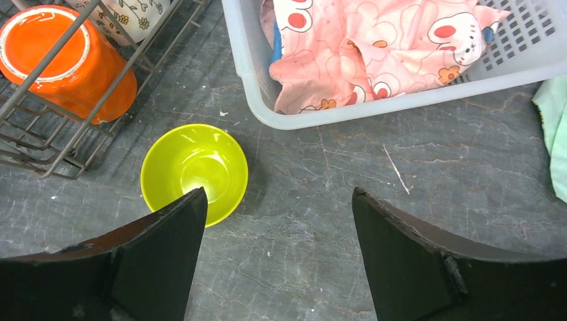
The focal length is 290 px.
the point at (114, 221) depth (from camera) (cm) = 34.3
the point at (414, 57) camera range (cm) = 34.6
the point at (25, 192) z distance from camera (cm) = 34.8
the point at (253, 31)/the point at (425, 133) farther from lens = point at (425, 133)
